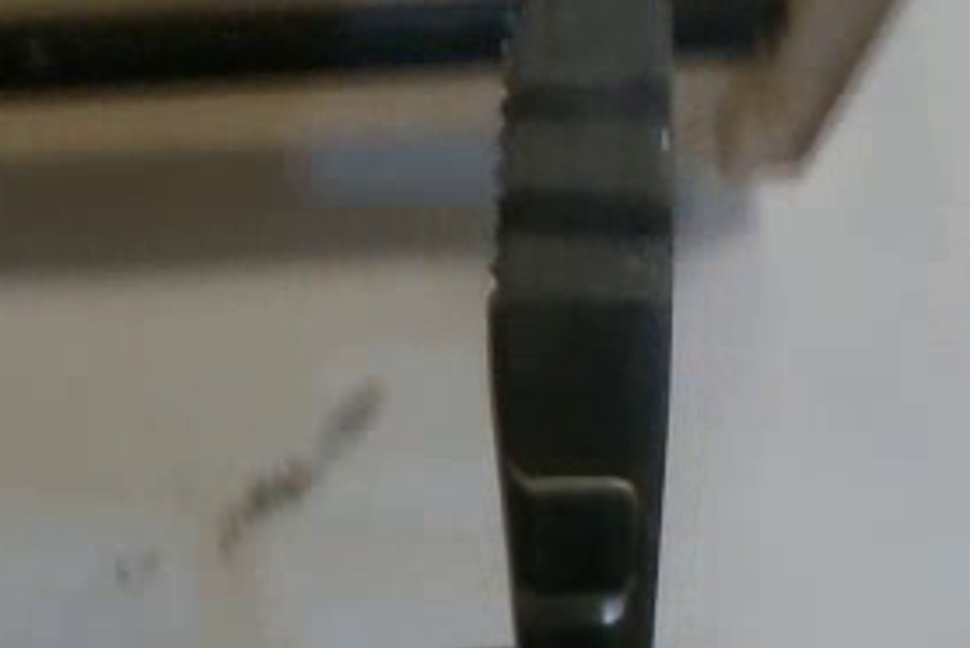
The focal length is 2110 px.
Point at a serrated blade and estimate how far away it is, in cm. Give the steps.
Location: (586, 204)
Opposite edges: (503, 156), (672, 158)
Apparent span = sqrt((672 - 503)**2 + (158 - 156)**2) = 169 px
Physical span ~ 1.3 cm
Depth = focal length * physical span / apparent span = 2110 * 1.3 / 169 = 16.2 cm
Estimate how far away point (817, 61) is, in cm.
37.6
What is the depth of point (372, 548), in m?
0.390
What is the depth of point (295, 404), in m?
0.399
